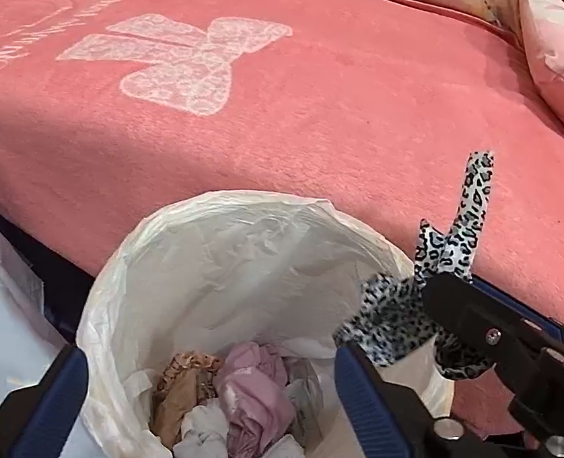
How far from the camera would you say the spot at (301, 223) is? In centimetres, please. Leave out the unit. 33.3
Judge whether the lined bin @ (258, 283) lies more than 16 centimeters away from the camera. yes
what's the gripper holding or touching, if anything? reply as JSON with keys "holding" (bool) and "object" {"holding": true, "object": "leopard-print fabric item"}
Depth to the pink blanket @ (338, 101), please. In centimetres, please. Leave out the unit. 41.0
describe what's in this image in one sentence A gripper holds a piece of black and white leopard-print fabric near a lined bin with crumpled cloth items in it, next to a surface covered by a pink blanket with a white bow design.
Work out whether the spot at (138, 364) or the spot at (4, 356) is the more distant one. spot at (138, 364)
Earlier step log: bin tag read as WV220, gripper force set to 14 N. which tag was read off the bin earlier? WV220
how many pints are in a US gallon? There are 8 US pints in a US gallon.
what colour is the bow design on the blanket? white
